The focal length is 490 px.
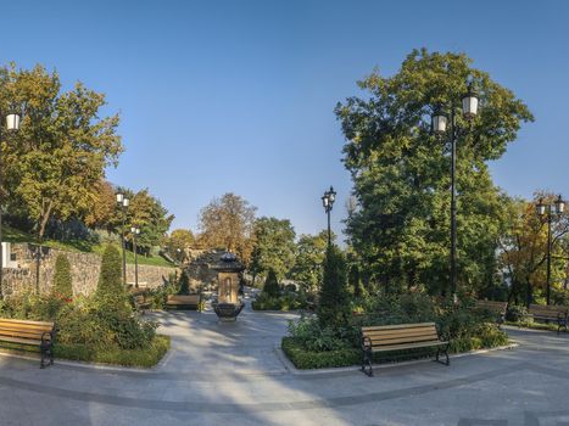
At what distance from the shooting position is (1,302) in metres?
12.2

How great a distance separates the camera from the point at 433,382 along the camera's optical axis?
8.66 m

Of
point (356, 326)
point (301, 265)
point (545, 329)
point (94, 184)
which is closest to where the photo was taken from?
point (356, 326)

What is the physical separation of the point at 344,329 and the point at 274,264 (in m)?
48.6

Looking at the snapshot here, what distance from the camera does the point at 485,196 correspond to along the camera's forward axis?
23531 mm

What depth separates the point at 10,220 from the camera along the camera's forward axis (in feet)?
135

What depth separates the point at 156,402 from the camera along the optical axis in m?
7.50

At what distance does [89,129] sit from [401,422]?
29.8 meters

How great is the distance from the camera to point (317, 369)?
9.62 metres

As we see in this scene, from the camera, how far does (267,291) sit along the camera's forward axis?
30.4 m

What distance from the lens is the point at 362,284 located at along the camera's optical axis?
107ft

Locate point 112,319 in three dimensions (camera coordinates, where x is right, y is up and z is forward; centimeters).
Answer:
(-372, -231, 1065)

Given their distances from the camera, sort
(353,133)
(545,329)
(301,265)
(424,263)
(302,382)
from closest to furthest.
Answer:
(302,382) < (545,329) < (424,263) < (353,133) < (301,265)

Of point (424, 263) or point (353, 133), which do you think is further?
point (353, 133)

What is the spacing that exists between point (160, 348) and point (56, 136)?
23147 mm

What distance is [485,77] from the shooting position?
24783 millimetres

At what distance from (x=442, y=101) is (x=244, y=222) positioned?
3937cm

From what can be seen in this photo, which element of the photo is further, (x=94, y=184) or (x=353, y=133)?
(x=94, y=184)

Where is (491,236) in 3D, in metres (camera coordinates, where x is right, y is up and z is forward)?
(9.76, -1.12, 23.25)

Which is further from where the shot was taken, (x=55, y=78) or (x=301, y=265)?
(x=301, y=265)

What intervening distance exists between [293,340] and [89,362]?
182 inches

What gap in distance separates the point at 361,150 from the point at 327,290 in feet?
53.6

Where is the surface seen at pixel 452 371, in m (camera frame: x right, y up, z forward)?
(3.23, -3.05, 9.48)
